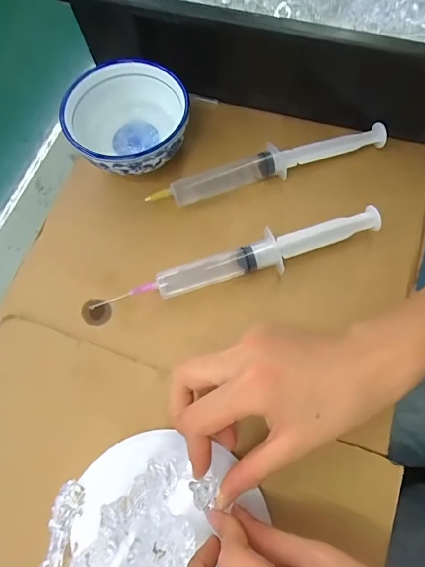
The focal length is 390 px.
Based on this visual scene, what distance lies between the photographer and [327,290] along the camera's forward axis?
0.973ft

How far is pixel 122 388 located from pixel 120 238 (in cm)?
12.1

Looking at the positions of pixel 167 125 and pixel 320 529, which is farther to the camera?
pixel 167 125

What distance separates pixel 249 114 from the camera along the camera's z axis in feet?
1.228

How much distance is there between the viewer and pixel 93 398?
27.6cm

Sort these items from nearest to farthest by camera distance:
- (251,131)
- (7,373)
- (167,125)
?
(7,373)
(167,125)
(251,131)

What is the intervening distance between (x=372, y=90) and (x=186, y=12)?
15.4cm

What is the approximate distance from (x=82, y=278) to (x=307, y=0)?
36.8 centimetres

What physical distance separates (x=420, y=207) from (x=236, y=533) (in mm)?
284

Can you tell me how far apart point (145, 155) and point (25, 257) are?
133 mm

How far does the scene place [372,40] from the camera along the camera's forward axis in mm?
271

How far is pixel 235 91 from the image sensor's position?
0.360 meters

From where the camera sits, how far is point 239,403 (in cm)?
19.9

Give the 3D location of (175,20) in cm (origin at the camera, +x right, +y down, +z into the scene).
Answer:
(-2.8, -20.1, 29.7)

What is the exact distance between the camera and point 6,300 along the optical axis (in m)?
0.303

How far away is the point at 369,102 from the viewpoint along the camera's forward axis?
319 mm

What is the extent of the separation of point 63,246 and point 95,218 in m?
0.036

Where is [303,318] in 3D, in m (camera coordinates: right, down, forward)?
(0.066, 0.025, 0.282)

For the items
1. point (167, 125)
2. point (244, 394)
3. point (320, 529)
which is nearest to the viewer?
point (244, 394)

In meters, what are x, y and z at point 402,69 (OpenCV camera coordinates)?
(0.135, -0.152, 0.277)

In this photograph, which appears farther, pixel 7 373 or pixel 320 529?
pixel 7 373

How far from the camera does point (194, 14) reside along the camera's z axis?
0.950 feet

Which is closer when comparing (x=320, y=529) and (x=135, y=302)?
(x=320, y=529)
